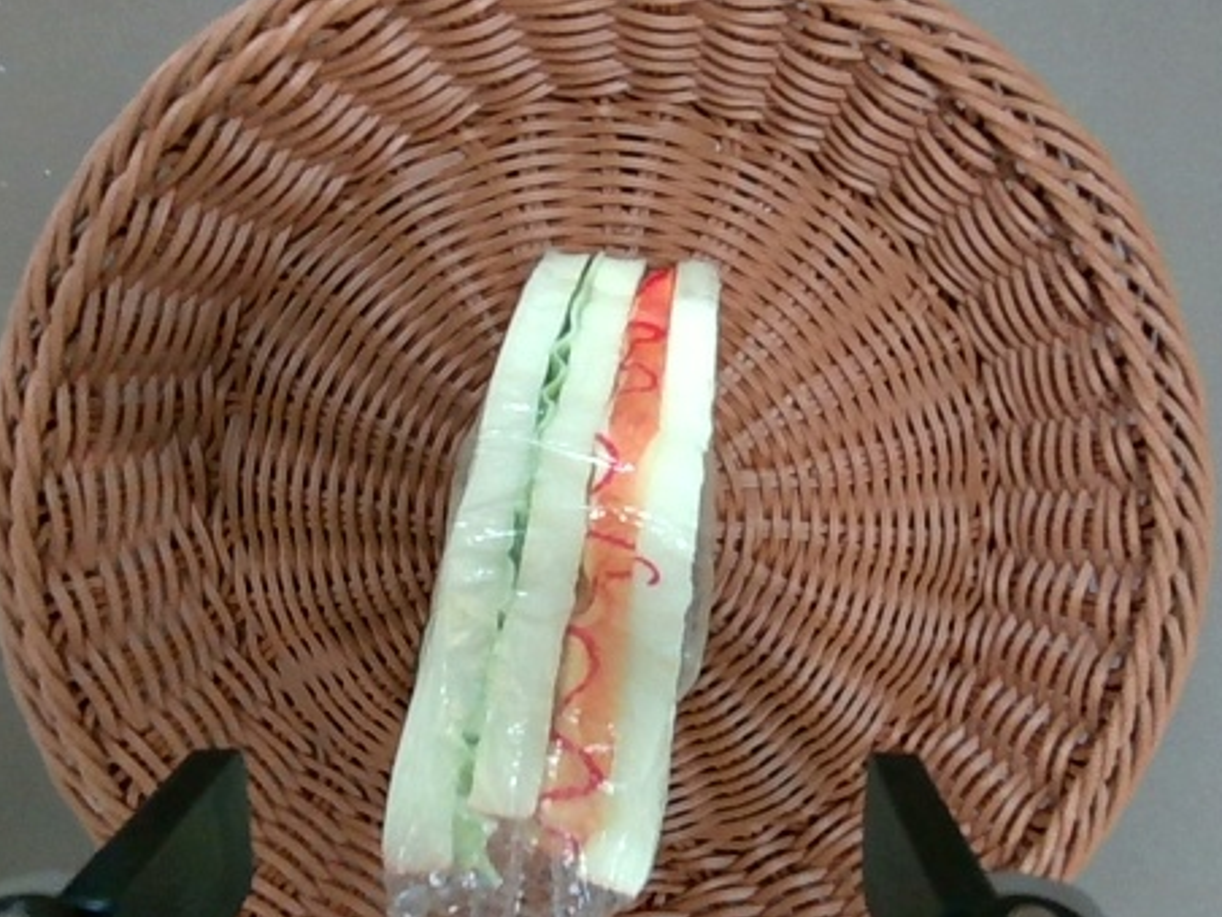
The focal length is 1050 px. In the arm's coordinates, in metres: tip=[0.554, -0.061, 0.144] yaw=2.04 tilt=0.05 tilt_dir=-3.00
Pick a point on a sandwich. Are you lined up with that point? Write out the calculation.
Sandwich: pixel (569, 596)
Going straight down, the gripper lands at: (574, 692)
Error right in the image ≈ -0.002 m
Error up in the image ≈ 0.014 m
Image right, in the arm's axes = (cos(yaw), sin(yaw)) = (cos(2.04), sin(2.04)) = (-0.452, 0.892)
Image up, in the arm's axes = (-sin(yaw), cos(yaw)) = (-0.892, -0.452)
Move = error right * image right + error up * image up = -0.002 * (-0.452, 0.892) + 0.014 * (-0.892, -0.452) = (-0.012, -0.008) m
New position = tip + move = (0.554, -0.061) + (-0.012, -0.008) = (0.542, -0.069) m
Distance to move = sqrt((-0.012)^2 + (-0.008)^2) = 0.014 m
Lined up (within 0.02 m)? 0.014 < 0.02, so yes
